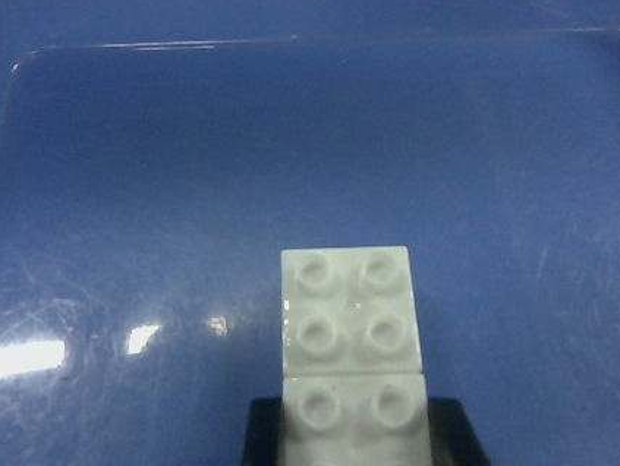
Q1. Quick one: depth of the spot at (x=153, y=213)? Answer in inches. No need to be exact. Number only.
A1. 8

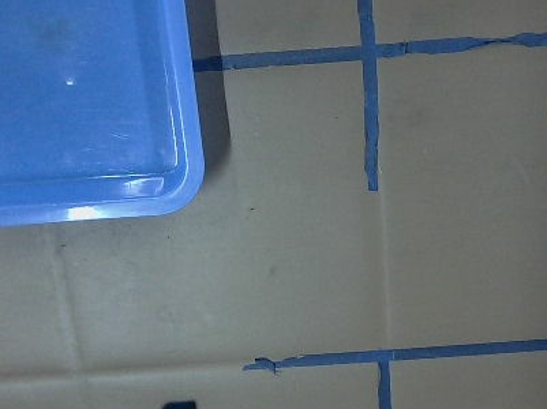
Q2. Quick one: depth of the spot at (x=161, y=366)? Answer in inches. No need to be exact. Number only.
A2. 21

